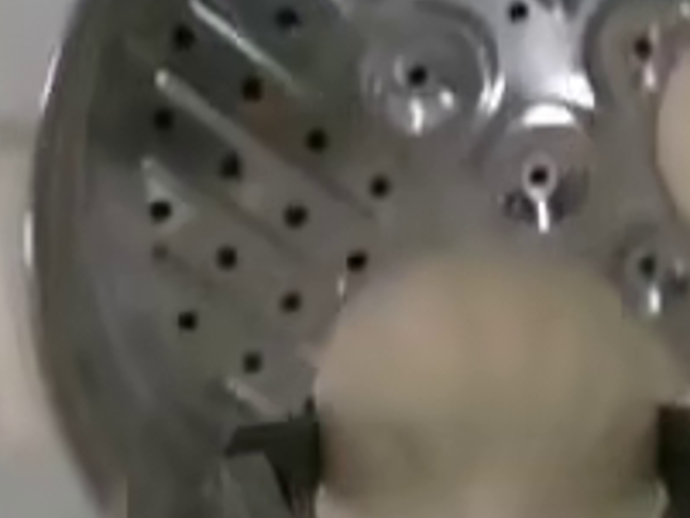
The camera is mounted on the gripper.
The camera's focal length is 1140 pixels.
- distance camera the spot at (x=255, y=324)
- 35.9 cm
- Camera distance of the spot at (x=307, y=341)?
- 36.2 cm
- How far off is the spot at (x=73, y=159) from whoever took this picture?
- 29.5 cm
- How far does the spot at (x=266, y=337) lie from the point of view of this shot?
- 36.1 cm
